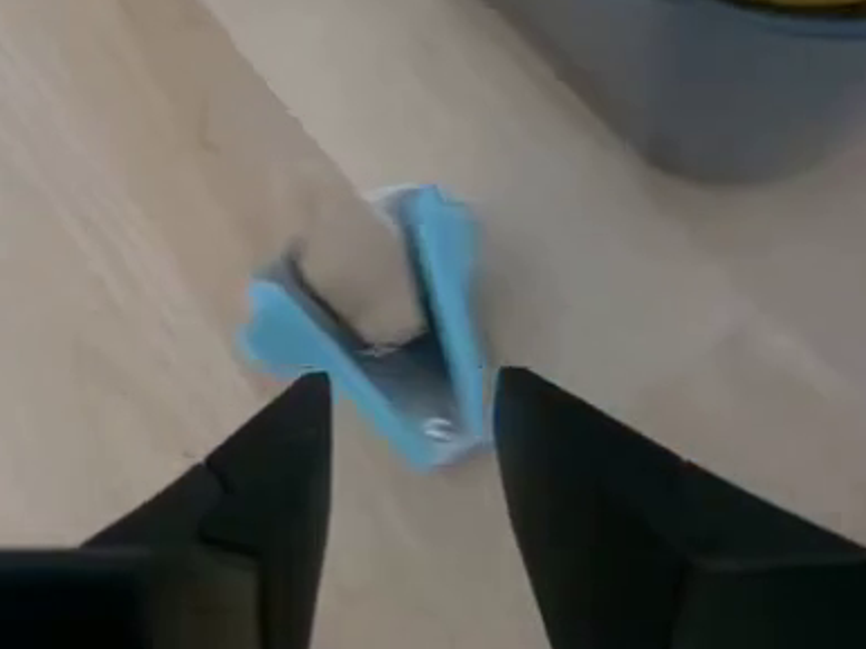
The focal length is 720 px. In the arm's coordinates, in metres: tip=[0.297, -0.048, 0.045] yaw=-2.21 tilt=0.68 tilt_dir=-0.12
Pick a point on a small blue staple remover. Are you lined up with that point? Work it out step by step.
Small blue staple remover: at (454, 306)
Spot straight below the gripper: (471, 403)
Gap right in the picture: about -0.002 m
Gap up in the picture: about 0.020 m
Picture right, in the arm's axes = (cos(yaw), sin(yaw)) = (cos(-2.21), sin(-2.21)) = (-0.597, -0.803)
Picture up, in the arm's axes = (-sin(yaw), cos(yaw)) = (0.803, -0.597)
Move = gap right * picture right + gap up * picture up = -0.002 * (-0.597, -0.803) + 0.020 * (0.803, -0.597) = (0.017, -0.010) m
Target = tip + move = (0.297, -0.048) + (0.017, -0.010) = (0.314, -0.058) m
Distance to move = sqrt(0.017^2 + (-0.010)^2) = 0.01972 m
Lined up (within 0.02 m)? 0.01972 < 0.02, so yes
